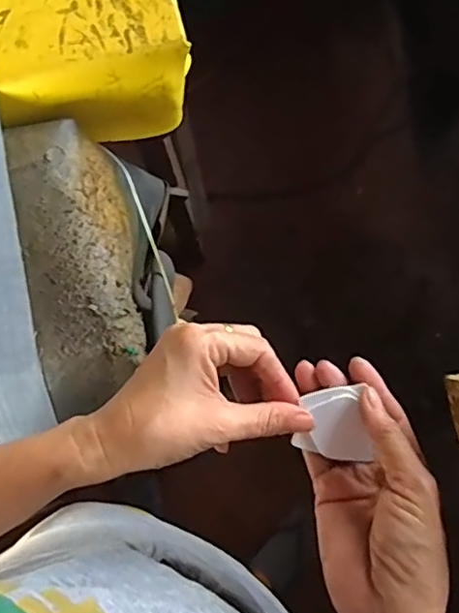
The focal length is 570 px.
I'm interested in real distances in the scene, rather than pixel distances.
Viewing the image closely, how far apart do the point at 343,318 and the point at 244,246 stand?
304 millimetres

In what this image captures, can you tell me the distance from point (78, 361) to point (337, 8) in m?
1.136

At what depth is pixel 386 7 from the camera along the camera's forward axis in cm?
123.5

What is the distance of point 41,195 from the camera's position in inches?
20.17

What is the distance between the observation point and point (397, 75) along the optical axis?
128.9 centimetres

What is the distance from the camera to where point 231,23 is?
53.10 inches

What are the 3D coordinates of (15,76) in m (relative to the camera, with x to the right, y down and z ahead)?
(-0.211, -0.226, 0.536)

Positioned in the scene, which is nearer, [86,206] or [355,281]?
[86,206]

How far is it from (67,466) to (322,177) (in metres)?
1.180

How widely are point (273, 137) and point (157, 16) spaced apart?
81.9cm

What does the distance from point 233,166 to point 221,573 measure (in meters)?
1.071

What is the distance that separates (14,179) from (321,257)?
3.286 feet

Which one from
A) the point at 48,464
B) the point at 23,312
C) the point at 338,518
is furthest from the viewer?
the point at 23,312

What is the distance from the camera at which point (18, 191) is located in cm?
51.2

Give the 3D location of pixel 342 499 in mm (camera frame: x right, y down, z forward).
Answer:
(66, 112, 354)

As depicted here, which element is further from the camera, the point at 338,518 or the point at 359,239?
the point at 359,239

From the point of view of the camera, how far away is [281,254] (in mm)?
1417

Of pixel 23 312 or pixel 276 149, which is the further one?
pixel 276 149

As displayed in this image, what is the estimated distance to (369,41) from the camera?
1280 mm

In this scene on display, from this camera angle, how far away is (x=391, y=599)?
0.304m

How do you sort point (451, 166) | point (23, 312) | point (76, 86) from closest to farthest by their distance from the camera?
point (23, 312) < point (76, 86) < point (451, 166)

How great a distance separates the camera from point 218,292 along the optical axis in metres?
1.403

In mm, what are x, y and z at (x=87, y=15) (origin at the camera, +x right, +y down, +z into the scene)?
(-144, -295, 549)
